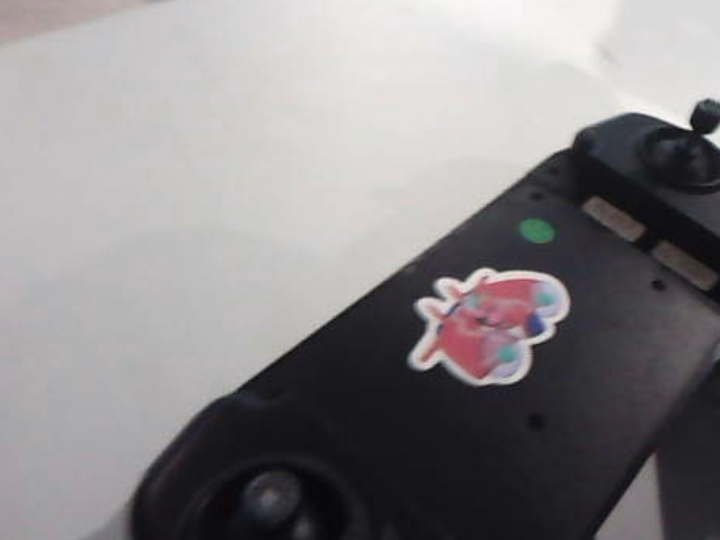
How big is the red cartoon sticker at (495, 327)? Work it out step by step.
Actual size ≈ 3.7 cm
Edge pixels: (422, 319), (553, 334)
Size in pixels = sqrt((553 - 422)^2 + (334 - 319)^2) = 132 px
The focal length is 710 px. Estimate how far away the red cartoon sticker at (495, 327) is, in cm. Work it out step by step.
Depth = focal length * actual size / size in pixels = 710 * 3.7 / 132 = 19.9 cm
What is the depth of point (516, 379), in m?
0.180
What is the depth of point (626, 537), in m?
0.196
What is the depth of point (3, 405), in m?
0.168
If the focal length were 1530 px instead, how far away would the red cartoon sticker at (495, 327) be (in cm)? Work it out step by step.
Depth = focal length * actual size / size in pixels = 1530 * 3.7 / 132 = 42.9 cm
